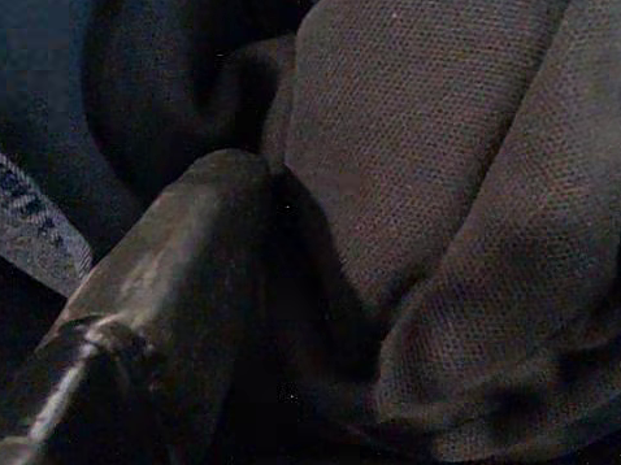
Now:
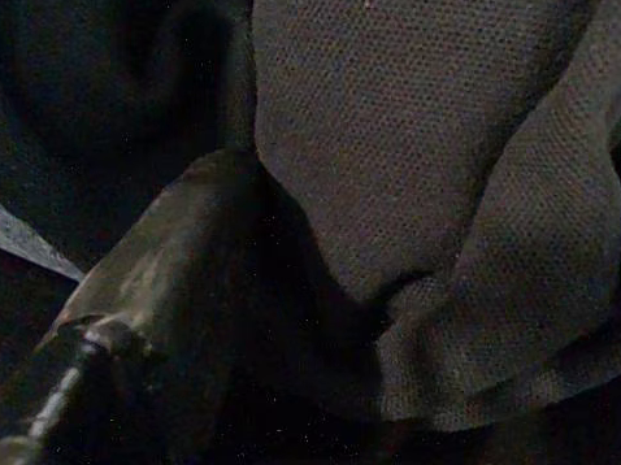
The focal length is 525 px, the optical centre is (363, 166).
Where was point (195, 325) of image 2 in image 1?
on the gripper
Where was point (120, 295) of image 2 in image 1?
on the gripper
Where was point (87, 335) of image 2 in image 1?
on the gripper
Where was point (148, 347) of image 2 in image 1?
on the gripper
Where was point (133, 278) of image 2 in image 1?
on the gripper
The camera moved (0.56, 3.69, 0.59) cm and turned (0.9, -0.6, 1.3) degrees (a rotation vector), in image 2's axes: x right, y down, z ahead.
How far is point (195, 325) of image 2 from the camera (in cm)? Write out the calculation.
Match in image 1: it moves with the camera, so can't triangulate
Depth by eye ≈ 6.3 cm
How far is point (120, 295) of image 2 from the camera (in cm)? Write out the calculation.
Match in image 1: it moves with the camera, so can't triangulate
Depth by eye ≈ 5.8 cm
